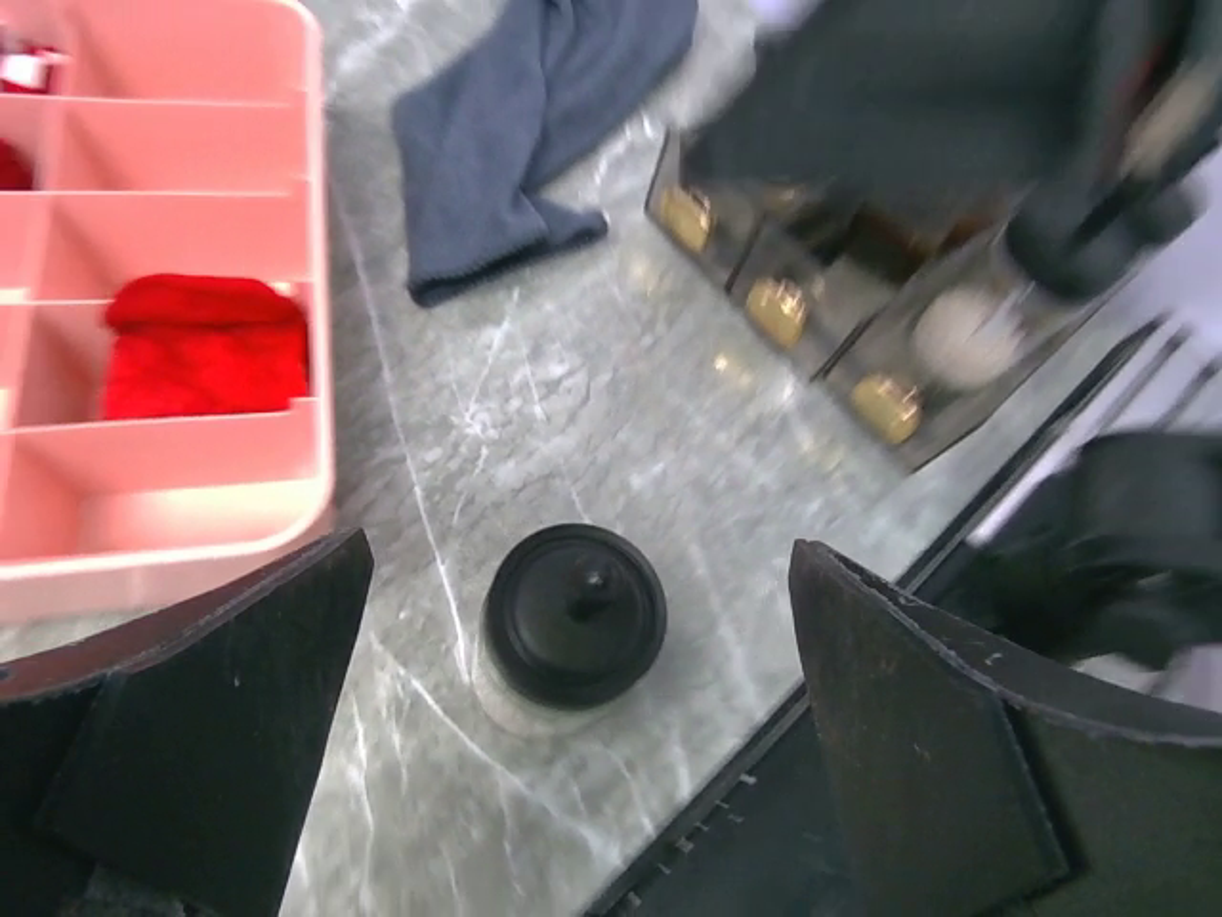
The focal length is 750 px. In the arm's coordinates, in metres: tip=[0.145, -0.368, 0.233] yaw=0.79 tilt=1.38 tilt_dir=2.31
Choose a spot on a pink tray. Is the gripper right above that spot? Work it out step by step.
Pink tray: at (176, 148)
Spot straight below the gripper: (511, 670)
Offset right in the image ≈ -0.185 m
Offset up in the image ≈ 0.268 m
Image right, in the arm's axes = (cos(yaw), sin(yaw)) = (cos(0.79), sin(0.79)) = (0.704, 0.710)
Image up, in the arm's axes = (-sin(yaw), cos(yaw)) = (-0.710, 0.704)
Move = offset right × image right + offset up × image up = -0.185 × (0.704, 0.710) + 0.268 × (-0.710, 0.704) = (-0.321, 0.057) m
Target = tip + move = (0.145, -0.368) + (-0.321, 0.057) = (-0.176, -0.311) m
Distance to move = √((-0.321)² + 0.057²) = 0.326 m
Lined up (within 0.02 m)? 0.326 ≥ 0.02, so no
